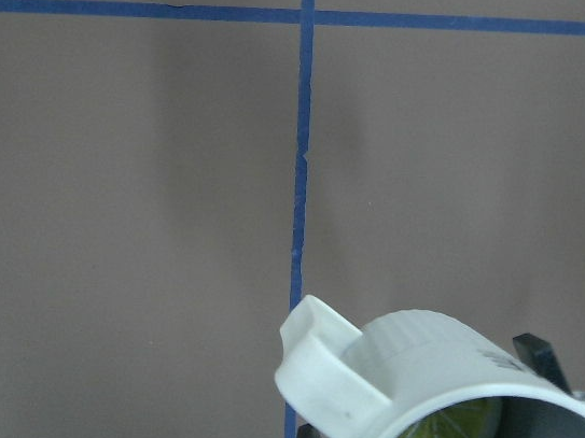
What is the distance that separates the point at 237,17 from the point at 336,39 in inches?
2.94

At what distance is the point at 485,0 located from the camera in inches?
14.36

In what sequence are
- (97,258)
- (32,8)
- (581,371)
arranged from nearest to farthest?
(32,8)
(97,258)
(581,371)

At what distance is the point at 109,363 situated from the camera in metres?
0.444

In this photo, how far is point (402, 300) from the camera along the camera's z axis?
43.0 cm

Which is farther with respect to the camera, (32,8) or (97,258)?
(97,258)

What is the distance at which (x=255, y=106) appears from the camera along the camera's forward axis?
38.5 cm

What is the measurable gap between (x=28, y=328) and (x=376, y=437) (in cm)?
37.2

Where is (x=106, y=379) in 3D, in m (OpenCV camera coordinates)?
(-0.164, 0.142, 0.448)

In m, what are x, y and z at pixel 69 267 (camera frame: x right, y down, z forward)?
(-0.184, 0.040, 0.420)

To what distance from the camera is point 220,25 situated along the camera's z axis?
14.55 inches

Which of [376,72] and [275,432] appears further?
[275,432]

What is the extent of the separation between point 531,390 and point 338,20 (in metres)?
0.291

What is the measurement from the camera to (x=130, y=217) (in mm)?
409

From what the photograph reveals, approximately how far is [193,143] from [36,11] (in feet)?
0.476

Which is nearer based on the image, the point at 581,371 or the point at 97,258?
the point at 97,258

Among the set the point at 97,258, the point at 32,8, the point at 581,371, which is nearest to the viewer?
the point at 32,8

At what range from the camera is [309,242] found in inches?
16.36

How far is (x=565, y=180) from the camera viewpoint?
0.402 m

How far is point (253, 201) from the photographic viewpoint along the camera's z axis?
40.6 centimetres

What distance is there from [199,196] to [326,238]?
0.109 m

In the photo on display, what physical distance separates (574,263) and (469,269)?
0.298 ft

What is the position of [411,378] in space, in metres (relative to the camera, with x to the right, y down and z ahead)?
(0.042, 0.057, 0.179)
